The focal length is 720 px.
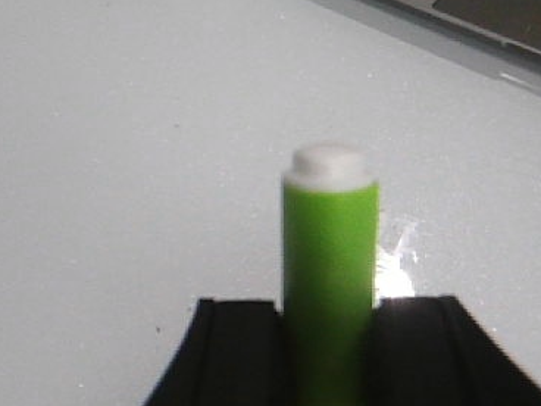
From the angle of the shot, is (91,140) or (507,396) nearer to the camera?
(507,396)

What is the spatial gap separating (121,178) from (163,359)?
0.282 ft

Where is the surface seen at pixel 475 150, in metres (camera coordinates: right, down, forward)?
(0.090, -0.023, 0.313)

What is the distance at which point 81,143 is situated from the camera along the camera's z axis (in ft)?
1.073

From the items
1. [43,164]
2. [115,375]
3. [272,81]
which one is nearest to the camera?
[115,375]

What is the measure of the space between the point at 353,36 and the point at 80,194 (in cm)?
15.4

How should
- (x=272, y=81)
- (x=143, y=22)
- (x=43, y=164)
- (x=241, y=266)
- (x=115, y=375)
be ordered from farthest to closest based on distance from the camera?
(x=143, y=22) → (x=272, y=81) → (x=43, y=164) → (x=241, y=266) → (x=115, y=375)

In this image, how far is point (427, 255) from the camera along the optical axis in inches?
11.17

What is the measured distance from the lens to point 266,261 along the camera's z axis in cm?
28.6

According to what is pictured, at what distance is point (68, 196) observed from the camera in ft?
1.019

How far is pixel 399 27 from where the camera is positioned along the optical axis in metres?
0.362

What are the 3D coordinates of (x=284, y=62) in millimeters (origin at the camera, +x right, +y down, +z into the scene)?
(7, -69, 352)

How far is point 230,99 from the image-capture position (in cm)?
33.9

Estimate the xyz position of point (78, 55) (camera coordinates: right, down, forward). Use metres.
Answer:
(-0.095, -0.073, 0.362)

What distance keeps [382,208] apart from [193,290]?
0.084 m

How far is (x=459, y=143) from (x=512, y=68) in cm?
5.7

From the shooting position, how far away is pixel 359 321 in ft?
0.351

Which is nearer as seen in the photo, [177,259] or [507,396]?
[507,396]

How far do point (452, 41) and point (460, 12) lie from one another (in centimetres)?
1.5

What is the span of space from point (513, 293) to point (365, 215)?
19.0 cm

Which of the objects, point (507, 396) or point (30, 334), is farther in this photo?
point (30, 334)

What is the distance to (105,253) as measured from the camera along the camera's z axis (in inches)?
11.53

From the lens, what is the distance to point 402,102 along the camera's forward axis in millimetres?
332
